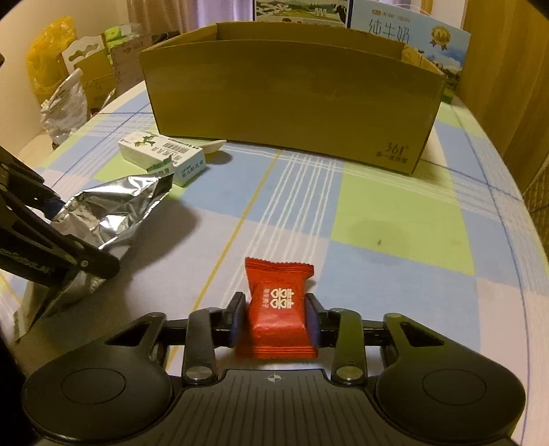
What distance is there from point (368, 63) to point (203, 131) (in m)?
0.207

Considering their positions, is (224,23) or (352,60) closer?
(352,60)

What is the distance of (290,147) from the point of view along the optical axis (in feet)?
0.932

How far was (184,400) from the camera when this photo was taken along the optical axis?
0.145 ft

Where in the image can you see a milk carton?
(412, 34)

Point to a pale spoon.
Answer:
(213, 147)

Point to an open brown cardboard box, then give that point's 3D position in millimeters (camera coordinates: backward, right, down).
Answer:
(292, 100), at (-234, 18, -139)

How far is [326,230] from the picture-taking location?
214mm

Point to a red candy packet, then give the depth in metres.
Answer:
[278, 309], 0.137 metres

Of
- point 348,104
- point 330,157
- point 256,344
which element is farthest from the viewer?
point 330,157

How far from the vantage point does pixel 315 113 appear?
0.240 meters

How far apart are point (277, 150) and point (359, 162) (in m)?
0.097

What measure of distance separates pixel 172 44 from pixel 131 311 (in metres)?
0.332

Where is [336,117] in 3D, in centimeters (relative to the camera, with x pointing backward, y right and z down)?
(-23.8, 6.4, -12.3)

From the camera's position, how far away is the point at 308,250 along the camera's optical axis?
0.201 metres

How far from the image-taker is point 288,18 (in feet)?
1.381

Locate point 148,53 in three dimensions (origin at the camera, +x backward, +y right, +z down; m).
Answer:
(-0.212, -0.145, -0.211)

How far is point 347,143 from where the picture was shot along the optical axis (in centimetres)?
25.9

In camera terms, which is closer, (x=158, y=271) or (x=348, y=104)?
(x=158, y=271)

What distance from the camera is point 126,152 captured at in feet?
0.871

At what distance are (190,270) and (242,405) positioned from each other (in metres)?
0.153
